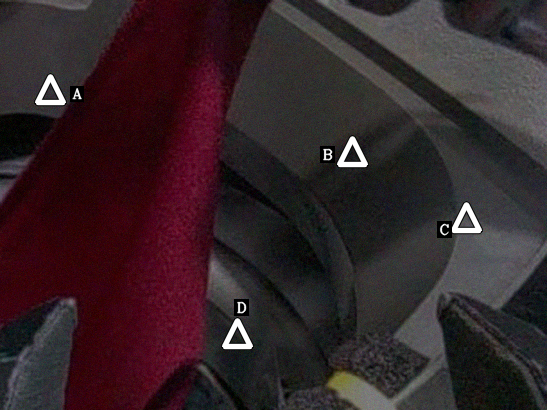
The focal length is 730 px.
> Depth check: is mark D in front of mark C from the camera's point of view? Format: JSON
{"value": false}
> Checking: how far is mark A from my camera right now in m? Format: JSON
{"value_m": 0.401}
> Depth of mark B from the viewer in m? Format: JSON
{"value_m": 0.358}
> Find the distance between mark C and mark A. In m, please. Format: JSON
{"value_m": 0.237}
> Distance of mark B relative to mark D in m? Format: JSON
{"value_m": 0.155}
